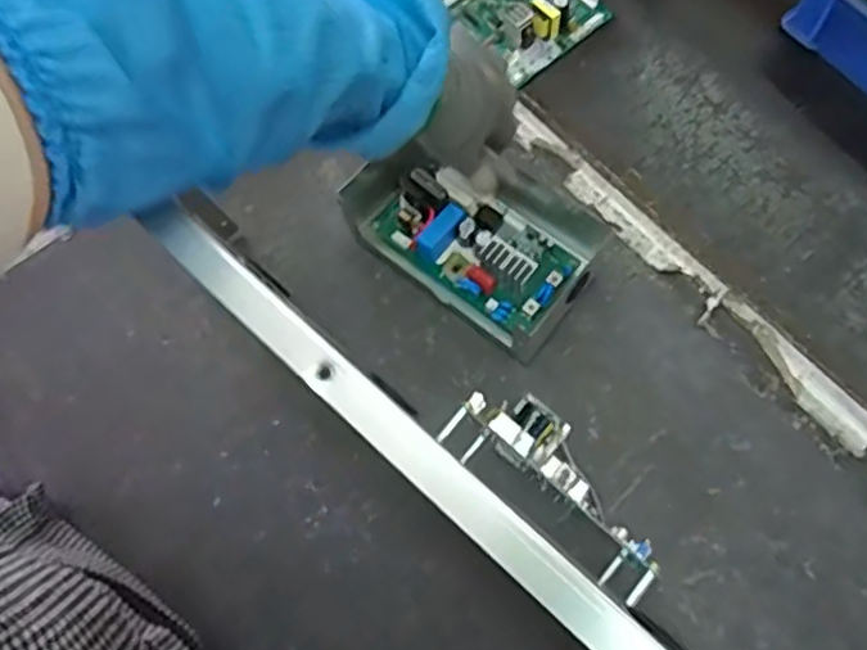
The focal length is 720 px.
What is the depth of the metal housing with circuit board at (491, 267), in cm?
59.3
